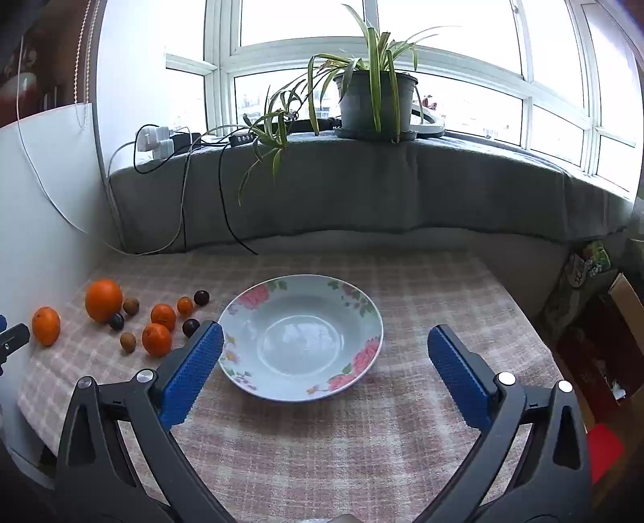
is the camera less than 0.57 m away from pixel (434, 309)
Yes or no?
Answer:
Yes
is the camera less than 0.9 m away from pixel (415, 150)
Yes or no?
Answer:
Yes
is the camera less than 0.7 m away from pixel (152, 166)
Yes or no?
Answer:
Yes
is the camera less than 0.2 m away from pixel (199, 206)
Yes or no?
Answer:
No
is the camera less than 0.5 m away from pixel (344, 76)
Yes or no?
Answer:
Yes
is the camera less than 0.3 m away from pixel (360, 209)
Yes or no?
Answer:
No
